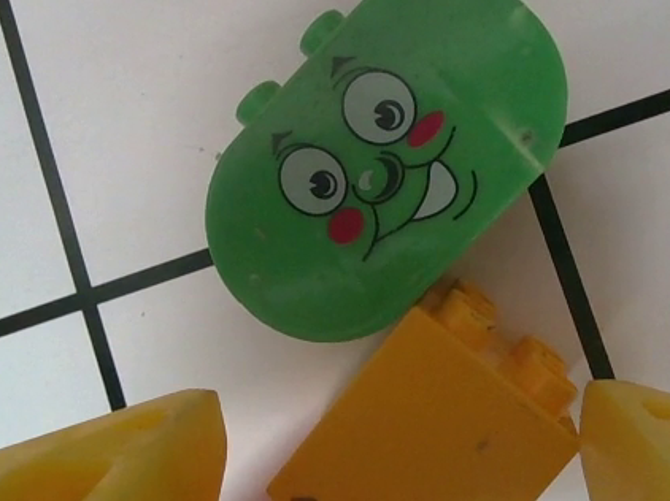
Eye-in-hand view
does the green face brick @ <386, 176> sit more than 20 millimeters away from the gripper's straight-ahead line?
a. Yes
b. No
a
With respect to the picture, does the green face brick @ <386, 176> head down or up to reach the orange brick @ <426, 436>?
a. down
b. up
a
